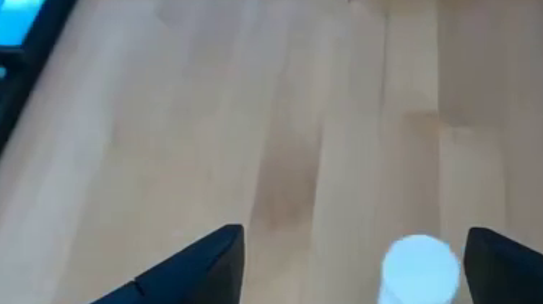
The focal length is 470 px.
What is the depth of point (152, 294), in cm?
7.1
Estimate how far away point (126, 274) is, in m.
0.349
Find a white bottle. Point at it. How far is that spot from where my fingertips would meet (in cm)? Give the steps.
Where the fingertips would meet: at (357, 251), depth ~ 11.0 cm
White bottle: at (420, 267), depth ~ 24.0 cm
Forward = object depth - fingertip depth = 24.0 - 11.0 = 13.0 cm
Right of the fingertips ~ 4.5 cm
Down from the fingertips ~ 3.1 cm
Total distance = sqrt(forward**2 + right**2 + down**2) = sqrt(13.0**2 + 4.5**2 + 3.1**2) = 14.1 cm
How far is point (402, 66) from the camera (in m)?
0.412
